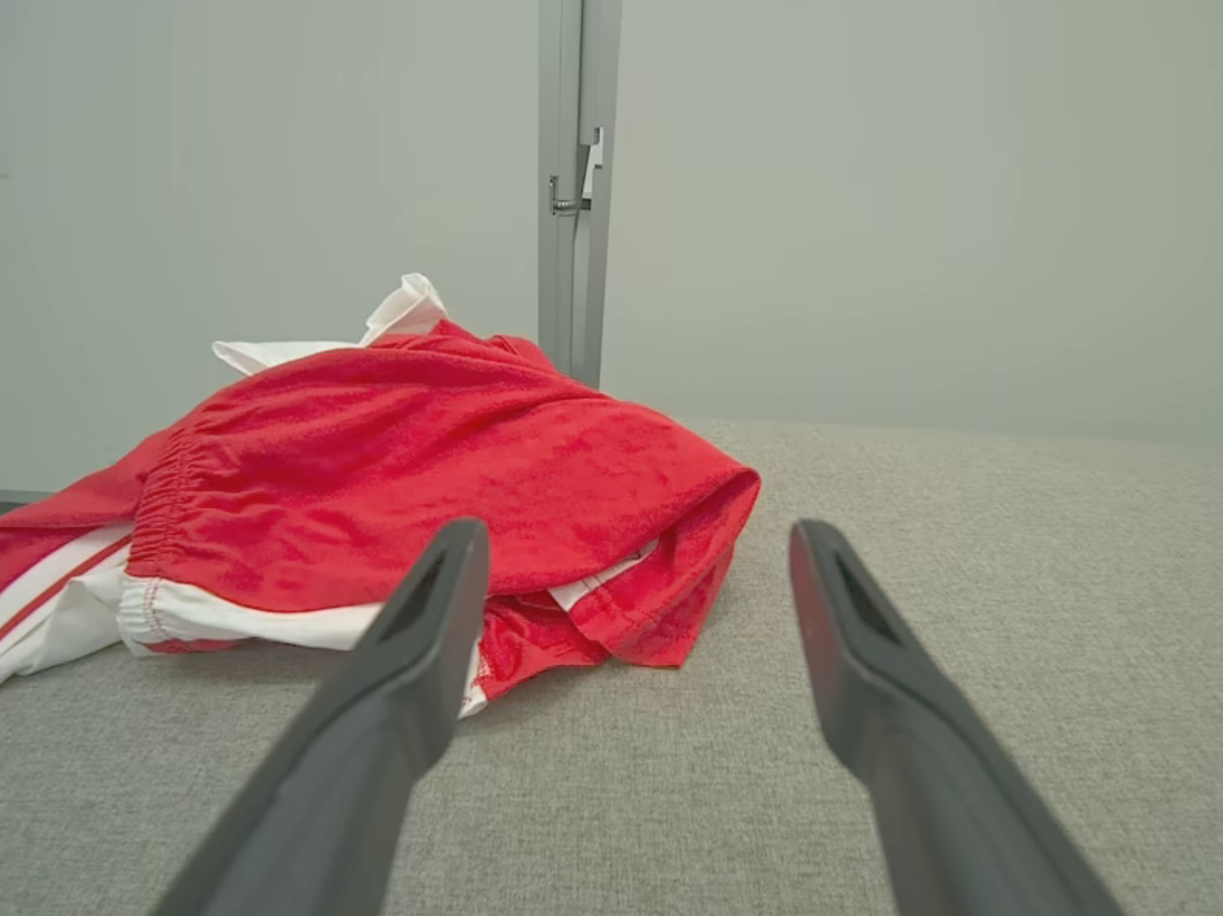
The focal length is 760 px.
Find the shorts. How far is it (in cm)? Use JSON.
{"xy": [428, 448], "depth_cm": 29.8}
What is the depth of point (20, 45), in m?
0.598
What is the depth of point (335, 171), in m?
0.655
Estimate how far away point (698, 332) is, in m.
0.739
